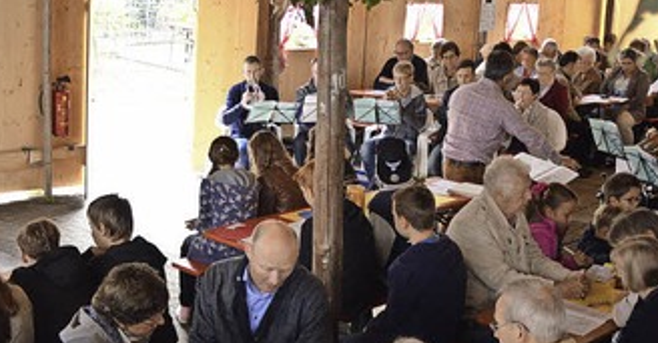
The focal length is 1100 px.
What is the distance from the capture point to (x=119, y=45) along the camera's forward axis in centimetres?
2139

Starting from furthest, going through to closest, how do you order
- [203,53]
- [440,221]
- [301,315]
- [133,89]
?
[133,89] → [203,53] → [440,221] → [301,315]

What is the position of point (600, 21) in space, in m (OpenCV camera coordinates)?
(4.99, -2.76, 21.22)

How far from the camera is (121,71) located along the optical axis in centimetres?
2063

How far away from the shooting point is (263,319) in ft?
15.9

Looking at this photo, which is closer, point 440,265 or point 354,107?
point 440,265

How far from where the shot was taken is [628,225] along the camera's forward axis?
6021 mm

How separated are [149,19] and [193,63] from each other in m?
8.58

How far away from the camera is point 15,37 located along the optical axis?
1178cm

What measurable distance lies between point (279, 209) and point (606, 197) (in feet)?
7.31

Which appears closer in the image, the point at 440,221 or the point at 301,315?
the point at 301,315

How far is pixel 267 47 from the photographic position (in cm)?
1457

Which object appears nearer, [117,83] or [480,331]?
[480,331]

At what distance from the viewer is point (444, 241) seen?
562cm

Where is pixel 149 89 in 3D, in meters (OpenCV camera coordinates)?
(-3.24, -1.49, 19.81)

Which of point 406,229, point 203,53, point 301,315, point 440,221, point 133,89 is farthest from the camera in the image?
point 133,89

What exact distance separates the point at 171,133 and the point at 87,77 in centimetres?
348

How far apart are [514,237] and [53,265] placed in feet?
8.58

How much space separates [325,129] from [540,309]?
205 cm

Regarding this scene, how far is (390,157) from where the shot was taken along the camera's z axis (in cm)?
980

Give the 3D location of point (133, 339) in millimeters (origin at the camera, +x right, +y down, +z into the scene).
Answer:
(-762, 657, 4229)

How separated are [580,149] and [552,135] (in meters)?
4.63

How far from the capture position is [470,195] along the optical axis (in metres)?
8.78
